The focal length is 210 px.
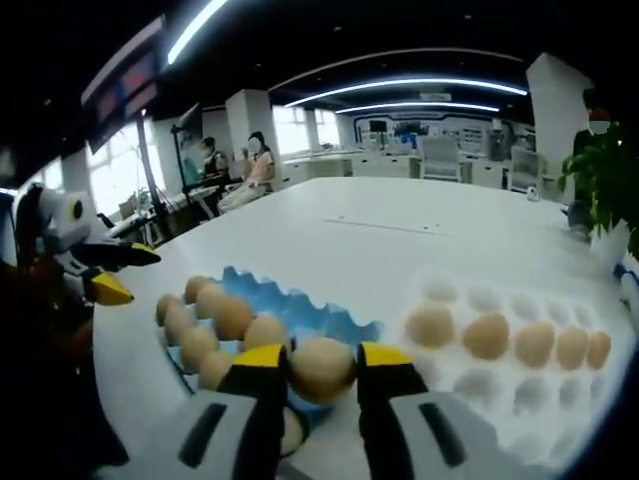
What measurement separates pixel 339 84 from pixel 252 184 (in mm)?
3921

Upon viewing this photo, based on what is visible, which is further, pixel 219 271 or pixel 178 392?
pixel 219 271

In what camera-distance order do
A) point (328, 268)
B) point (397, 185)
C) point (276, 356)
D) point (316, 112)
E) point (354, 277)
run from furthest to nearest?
point (316, 112)
point (397, 185)
point (328, 268)
point (354, 277)
point (276, 356)

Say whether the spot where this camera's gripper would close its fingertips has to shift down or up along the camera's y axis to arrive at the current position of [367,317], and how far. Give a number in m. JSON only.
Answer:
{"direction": "down", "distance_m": 0.022}

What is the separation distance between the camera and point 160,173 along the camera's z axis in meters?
3.182

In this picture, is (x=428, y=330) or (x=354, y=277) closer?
(x=428, y=330)

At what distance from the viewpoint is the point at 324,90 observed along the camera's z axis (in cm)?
421.7

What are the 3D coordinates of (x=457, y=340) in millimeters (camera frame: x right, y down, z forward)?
(106, 73, 127)

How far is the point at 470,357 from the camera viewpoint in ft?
0.369

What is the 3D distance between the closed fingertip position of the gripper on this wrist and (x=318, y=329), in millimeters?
64

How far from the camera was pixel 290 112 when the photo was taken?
5098 mm

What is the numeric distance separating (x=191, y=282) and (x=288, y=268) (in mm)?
153

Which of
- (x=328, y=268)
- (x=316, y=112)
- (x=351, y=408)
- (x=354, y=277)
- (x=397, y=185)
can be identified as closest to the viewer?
(x=351, y=408)

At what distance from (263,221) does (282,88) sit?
499.0cm

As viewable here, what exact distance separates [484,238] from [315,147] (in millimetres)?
6347

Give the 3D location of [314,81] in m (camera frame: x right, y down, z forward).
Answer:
(-0.189, -3.786, 3.700)

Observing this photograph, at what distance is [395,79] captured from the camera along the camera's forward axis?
3330 mm

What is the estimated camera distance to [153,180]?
23.85 inches

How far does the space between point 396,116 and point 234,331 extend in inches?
297.87

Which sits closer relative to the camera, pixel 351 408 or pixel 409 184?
pixel 351 408

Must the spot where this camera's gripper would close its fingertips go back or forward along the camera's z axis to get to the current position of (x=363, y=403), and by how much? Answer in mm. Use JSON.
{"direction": "back", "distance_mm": 63}

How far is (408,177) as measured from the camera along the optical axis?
2253 mm

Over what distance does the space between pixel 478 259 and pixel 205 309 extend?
15.18 inches

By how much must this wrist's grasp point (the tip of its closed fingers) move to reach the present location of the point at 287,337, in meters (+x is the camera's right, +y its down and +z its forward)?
(-0.039, 0.015, 0.023)

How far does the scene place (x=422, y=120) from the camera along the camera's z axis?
18.435 feet

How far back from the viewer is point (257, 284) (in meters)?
0.254

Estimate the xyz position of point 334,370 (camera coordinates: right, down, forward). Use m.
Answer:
(0.006, 0.061, 0.090)
